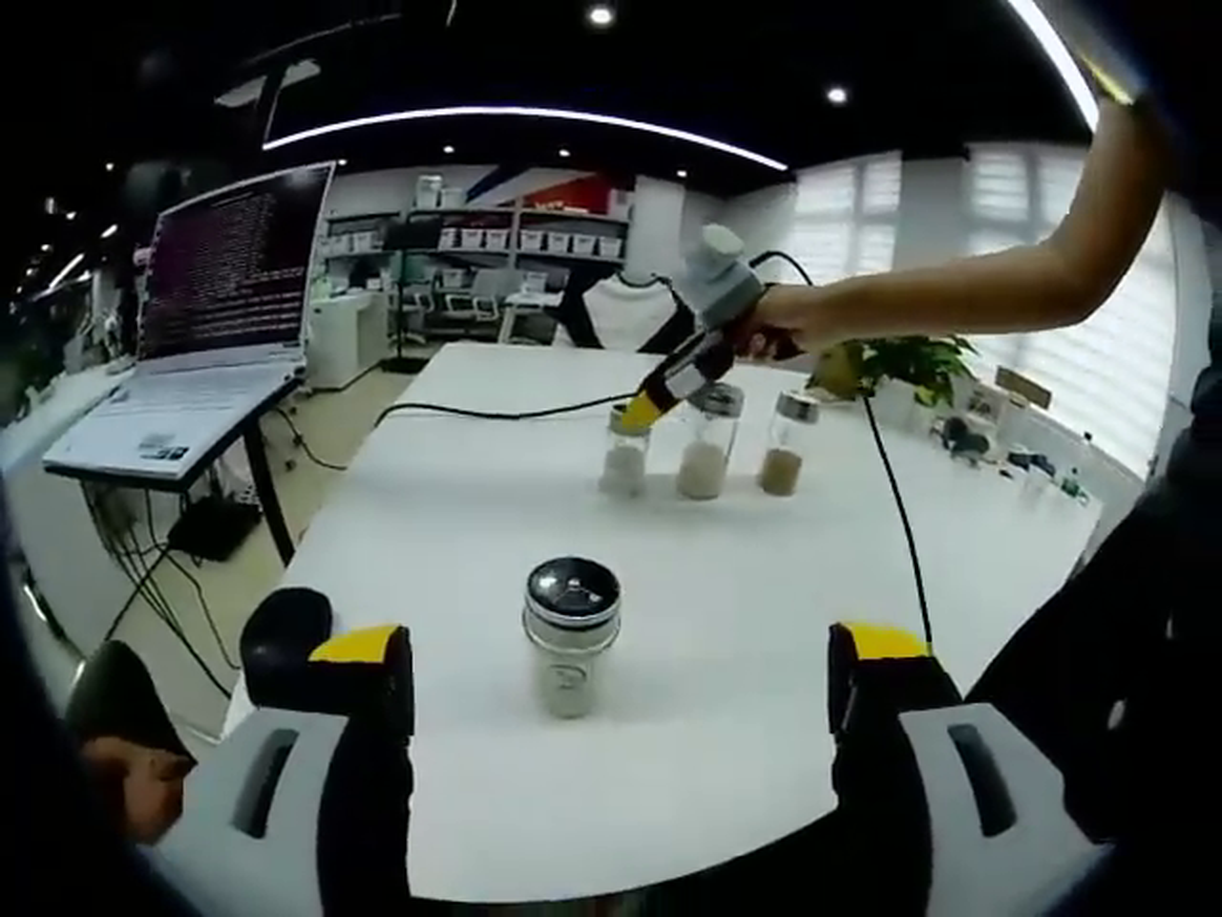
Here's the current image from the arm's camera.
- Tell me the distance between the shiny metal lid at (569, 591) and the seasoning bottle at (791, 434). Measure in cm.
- Looks like 37 cm.
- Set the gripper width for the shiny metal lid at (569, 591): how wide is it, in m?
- Somewhere near 0.04 m.
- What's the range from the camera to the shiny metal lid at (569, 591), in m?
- Estimated at 0.17 m.
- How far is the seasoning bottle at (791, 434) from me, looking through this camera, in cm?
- Roughly 45 cm from the viewpoint.
